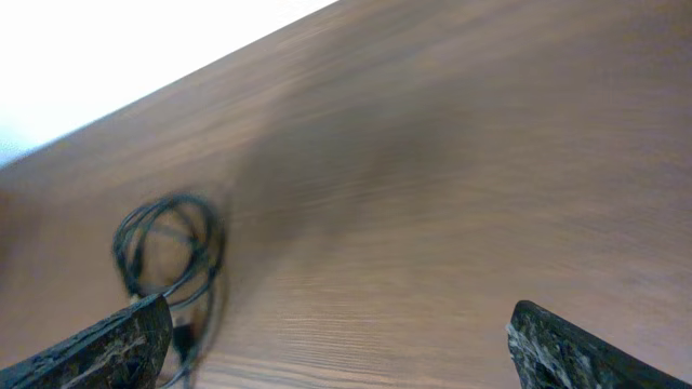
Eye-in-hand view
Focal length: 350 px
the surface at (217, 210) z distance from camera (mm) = 417
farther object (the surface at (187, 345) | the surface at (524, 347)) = surface at (187, 345)
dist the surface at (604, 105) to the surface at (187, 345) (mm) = 448
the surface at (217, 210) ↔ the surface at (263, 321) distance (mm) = 147
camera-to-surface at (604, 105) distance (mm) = 248
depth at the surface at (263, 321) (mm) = 344
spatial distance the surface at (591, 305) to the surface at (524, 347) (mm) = 179
